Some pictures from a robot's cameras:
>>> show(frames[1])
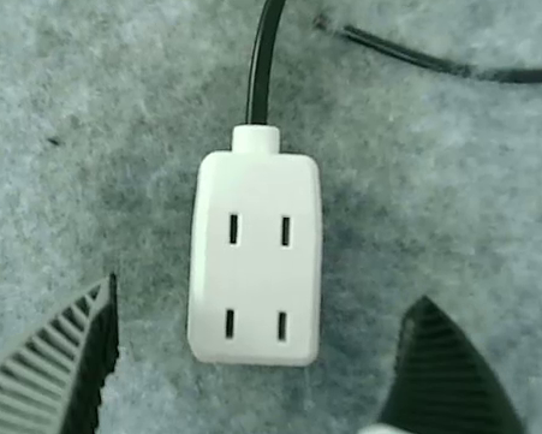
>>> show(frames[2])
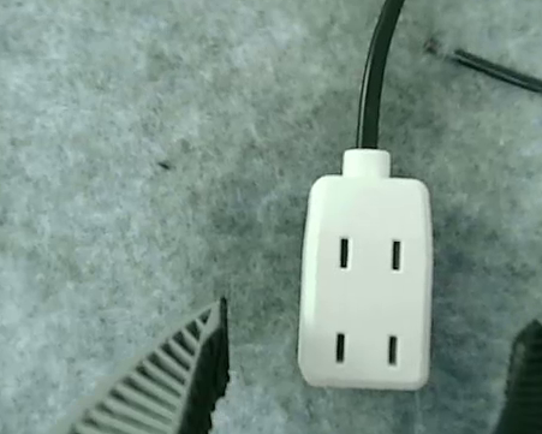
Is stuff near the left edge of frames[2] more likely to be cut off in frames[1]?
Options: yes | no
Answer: yes
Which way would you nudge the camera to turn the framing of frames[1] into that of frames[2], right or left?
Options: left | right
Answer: left
